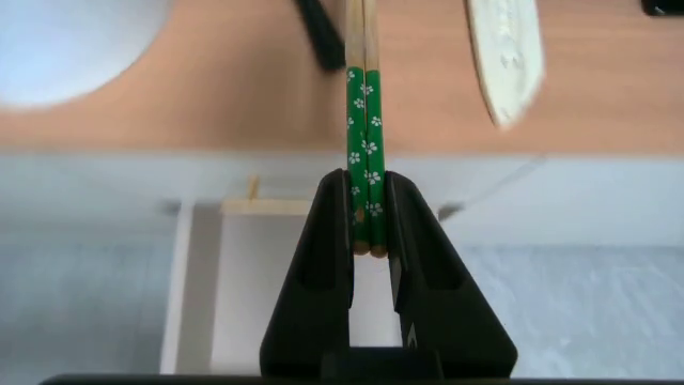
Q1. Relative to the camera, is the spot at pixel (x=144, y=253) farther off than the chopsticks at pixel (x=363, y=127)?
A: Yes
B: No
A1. A

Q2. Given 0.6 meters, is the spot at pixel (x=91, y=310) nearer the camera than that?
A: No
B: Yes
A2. A

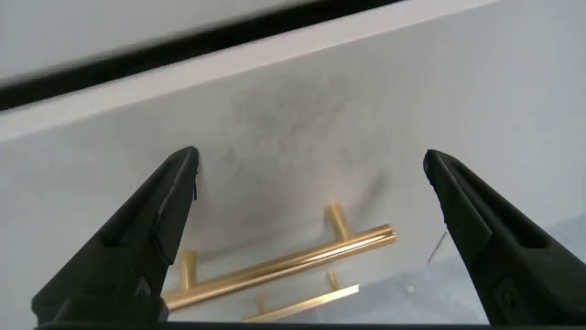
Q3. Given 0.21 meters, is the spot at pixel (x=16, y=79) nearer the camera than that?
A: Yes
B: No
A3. A

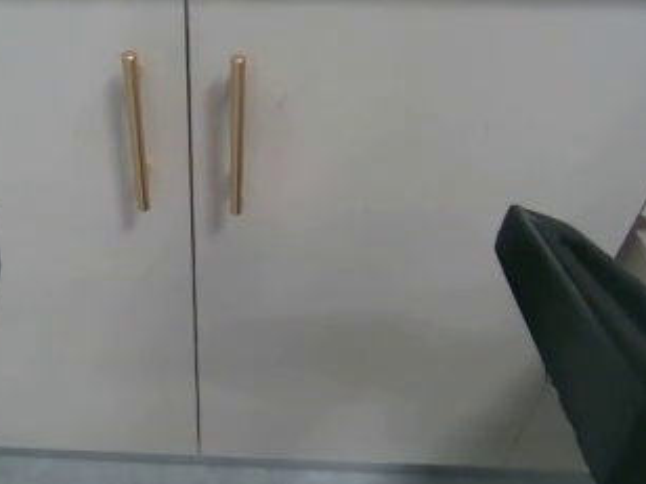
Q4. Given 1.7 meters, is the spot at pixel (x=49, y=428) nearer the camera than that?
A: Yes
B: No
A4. A

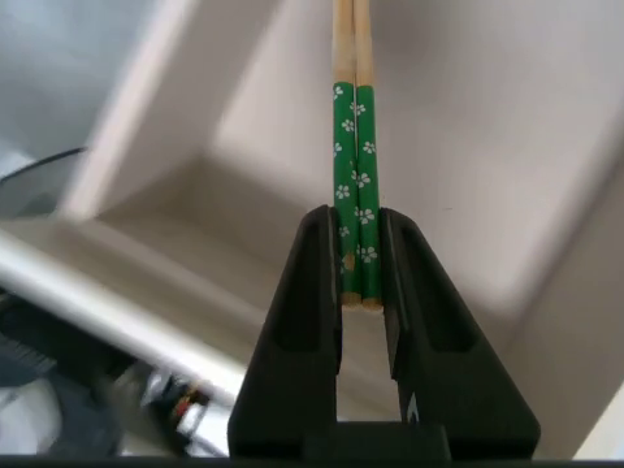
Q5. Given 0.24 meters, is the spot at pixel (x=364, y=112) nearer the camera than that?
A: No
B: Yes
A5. B

